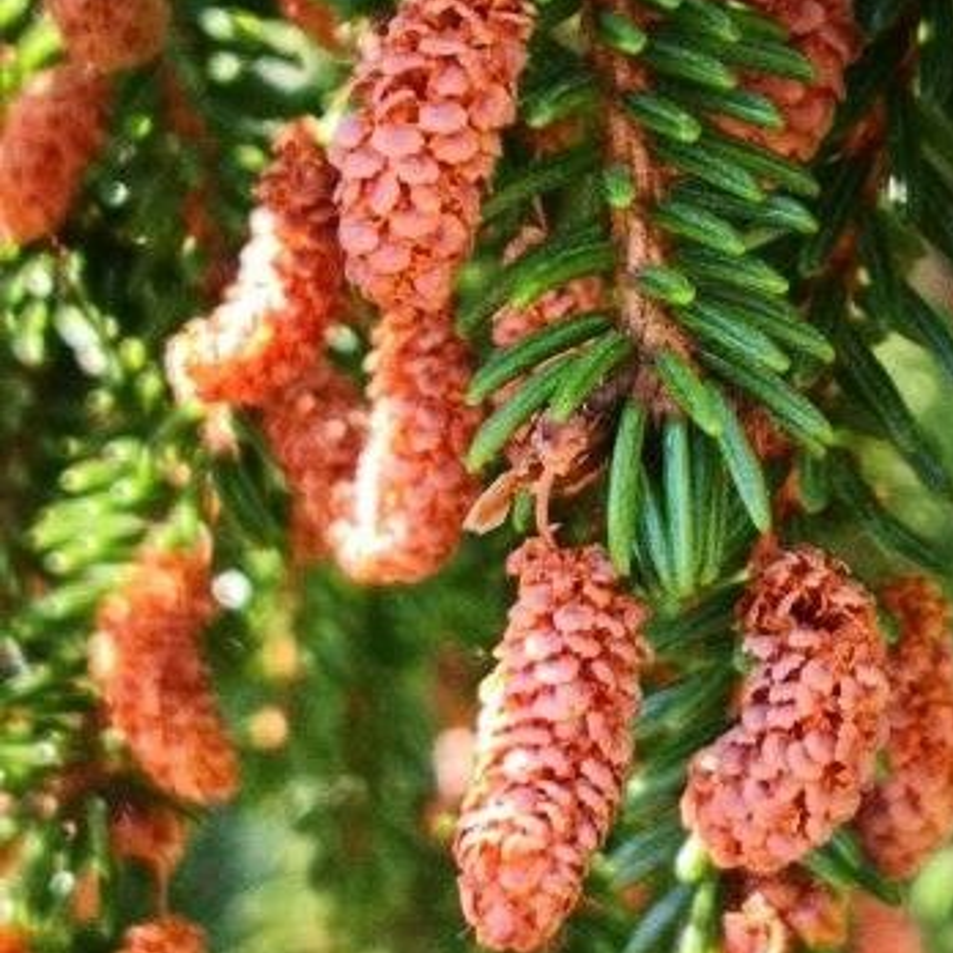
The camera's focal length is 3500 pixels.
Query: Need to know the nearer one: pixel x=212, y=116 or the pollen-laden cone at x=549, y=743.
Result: the pollen-laden cone at x=549, y=743
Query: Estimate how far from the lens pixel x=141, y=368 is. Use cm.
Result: 24.8 cm
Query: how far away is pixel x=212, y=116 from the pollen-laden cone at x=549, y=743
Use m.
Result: 0.072 m
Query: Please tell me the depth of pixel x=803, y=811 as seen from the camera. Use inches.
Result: 7.5 in
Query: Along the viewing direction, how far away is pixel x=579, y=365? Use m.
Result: 0.192 m
